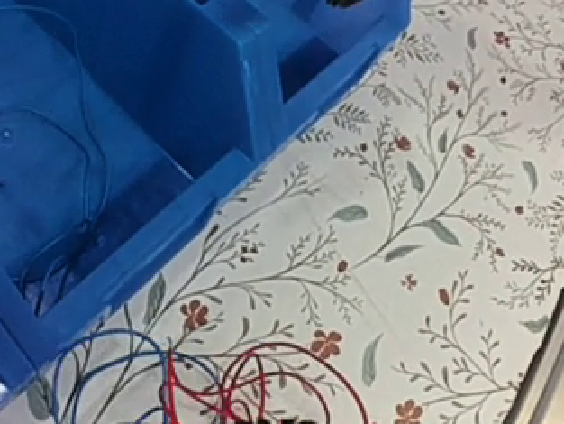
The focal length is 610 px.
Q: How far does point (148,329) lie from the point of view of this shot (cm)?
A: Roughly 30.2 cm.
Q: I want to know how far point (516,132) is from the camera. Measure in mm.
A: Roughly 460 mm.
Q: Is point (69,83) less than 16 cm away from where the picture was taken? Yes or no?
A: No.
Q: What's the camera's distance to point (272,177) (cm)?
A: Roughly 36.4 cm.
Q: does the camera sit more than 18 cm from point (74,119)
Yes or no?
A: Yes.
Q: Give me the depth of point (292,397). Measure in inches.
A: Roughly 12.3 in.
